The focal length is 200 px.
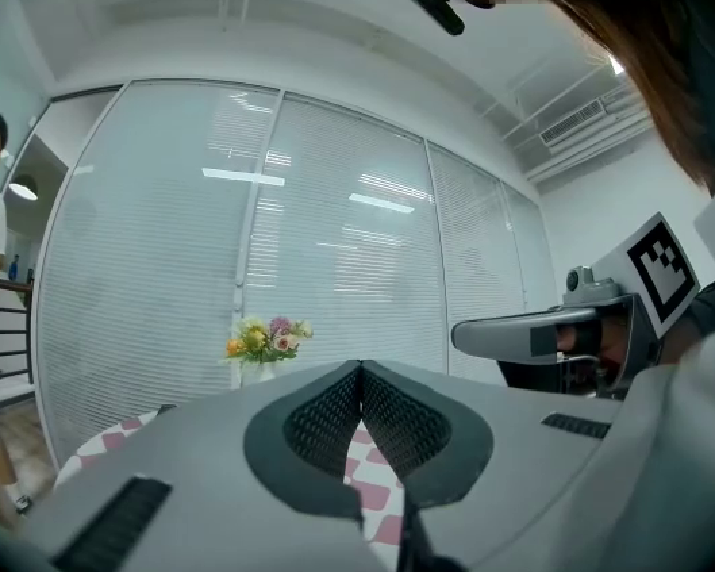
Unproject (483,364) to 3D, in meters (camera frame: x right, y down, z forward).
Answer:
(0.850, 0.551, 1.243)

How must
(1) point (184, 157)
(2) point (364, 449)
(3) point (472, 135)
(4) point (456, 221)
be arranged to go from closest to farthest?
(2) point (364, 449) → (1) point (184, 157) → (4) point (456, 221) → (3) point (472, 135)

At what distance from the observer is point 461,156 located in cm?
136.0

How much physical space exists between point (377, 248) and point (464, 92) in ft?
7.32

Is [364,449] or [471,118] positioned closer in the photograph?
[364,449]

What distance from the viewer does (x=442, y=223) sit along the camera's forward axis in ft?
3.95

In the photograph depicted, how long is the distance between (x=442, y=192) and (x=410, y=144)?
0.41m

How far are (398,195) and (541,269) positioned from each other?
189.8 cm

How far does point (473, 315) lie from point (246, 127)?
1722 millimetres

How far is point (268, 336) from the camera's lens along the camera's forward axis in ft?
1.94

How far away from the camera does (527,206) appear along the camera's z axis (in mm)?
1807

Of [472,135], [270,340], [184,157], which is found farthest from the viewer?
[472,135]

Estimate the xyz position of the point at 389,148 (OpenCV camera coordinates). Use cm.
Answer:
(20.9, -87.1, 111.3)

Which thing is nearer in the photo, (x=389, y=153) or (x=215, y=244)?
(x=215, y=244)

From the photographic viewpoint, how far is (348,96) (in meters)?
1.02

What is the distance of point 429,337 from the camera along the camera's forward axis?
3.543 ft

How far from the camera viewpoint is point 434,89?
4.678 ft

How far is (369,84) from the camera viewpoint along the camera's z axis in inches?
43.66

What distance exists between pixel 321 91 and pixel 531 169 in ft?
8.92

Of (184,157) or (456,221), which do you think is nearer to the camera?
(184,157)

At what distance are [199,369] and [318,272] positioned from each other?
2.095 feet

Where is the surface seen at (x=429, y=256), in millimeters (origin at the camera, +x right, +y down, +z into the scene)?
(414, -167, 1132)

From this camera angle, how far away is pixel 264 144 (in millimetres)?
814
